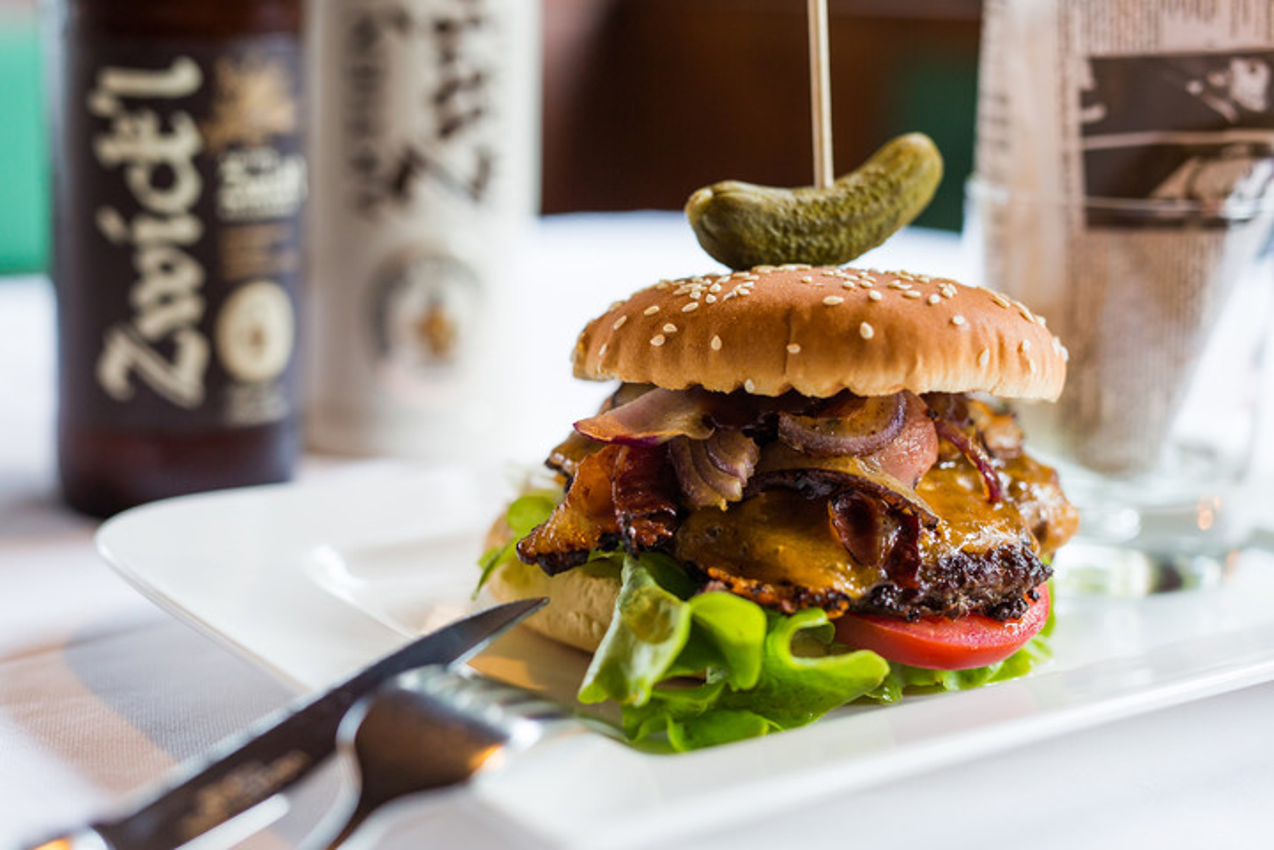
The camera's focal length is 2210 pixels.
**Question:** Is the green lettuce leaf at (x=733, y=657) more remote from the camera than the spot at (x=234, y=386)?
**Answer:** no

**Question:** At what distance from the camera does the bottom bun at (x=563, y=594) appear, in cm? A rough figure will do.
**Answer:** It's roughly 51 centimetres from the lens.

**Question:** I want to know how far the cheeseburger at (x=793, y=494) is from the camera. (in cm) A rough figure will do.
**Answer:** Roughly 49 centimetres from the viewpoint.

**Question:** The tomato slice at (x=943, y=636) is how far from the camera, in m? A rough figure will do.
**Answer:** Approximately 0.48 metres.

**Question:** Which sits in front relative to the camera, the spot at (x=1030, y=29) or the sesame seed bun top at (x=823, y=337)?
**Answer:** It's the sesame seed bun top at (x=823, y=337).

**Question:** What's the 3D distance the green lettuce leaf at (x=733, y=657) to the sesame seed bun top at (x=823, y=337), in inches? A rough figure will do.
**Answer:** Just about 3 inches.

